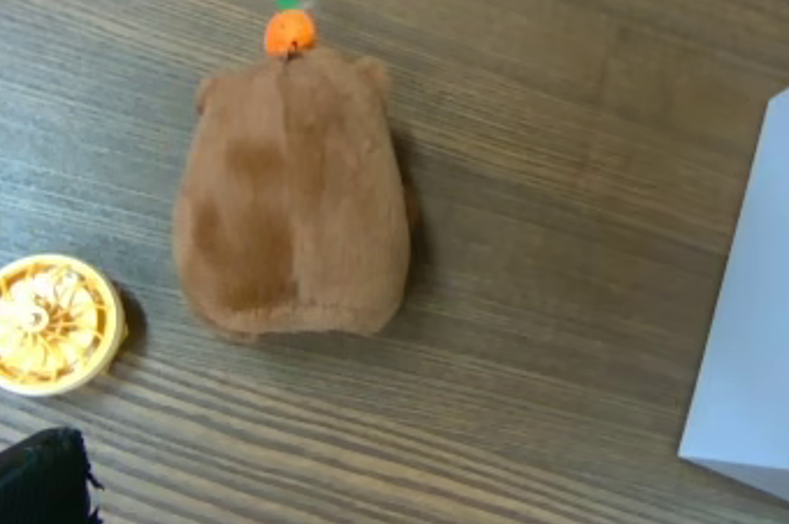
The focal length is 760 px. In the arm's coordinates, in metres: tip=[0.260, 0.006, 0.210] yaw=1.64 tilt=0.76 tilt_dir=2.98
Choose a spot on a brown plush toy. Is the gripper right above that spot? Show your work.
Brown plush toy: pixel (291, 207)
Going straight down, the gripper lands at: (333, 430)
Error right in the image ≈ -0.023 m
Error up in the image ≈ 0.072 m
Image right, in the arm's axes = (cos(yaw), sin(yaw)) = (cos(1.64), sin(1.64)) = (-0.069, 0.998)
Image up, in the arm's axes = (-sin(yaw), cos(yaw)) = (-0.998, -0.069)
Move = error right × image right + error up × image up = -0.023 × (-0.069, 0.998) + 0.072 × (-0.998, -0.069) = (-0.070, -0.028) m
Goal = tip + move = (0.260, 0.006) + (-0.070, -0.028) = (0.190, -0.022) m
Length of the move = √((-0.070)² + (-0.028)²) = 0.075 m
Lined up (within 0.02 m)? 0.075 ≥ 0.02, so no
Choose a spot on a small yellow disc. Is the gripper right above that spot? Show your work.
Small yellow disc: pixel (47, 328)
Going straight down, the gripper lands at: (333, 430)
Error right in the image ≈ -0.106 m
Error up in the image ≈ 0.034 m
Image right, in the arm's axes = (cos(yaw), sin(yaw)) = (cos(1.64), sin(1.64)) = (-0.069, 0.998)
Image up, in the arm's axes = (-sin(yaw), cos(yaw)) = (-0.998, -0.069)
Move = error right × image right + error up × image up = -0.106 × (-0.069, 0.998) + 0.034 × (-0.998, -0.069) = (-0.027, -0.108) m
Goal = tip + move = (0.260, 0.006) + (-0.027, -0.108) = (0.233, -0.102) m
Length of the move = √((-0.027)² + (-0.108)²) = 0.111 m
Lined up (within 0.02 m)? 0.111 ≥ 0.02, so no
